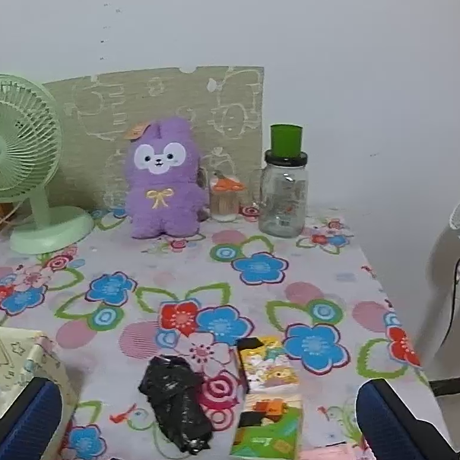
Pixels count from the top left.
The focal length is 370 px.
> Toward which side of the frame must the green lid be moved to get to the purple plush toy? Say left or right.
Left.
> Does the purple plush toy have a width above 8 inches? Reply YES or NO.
NO.
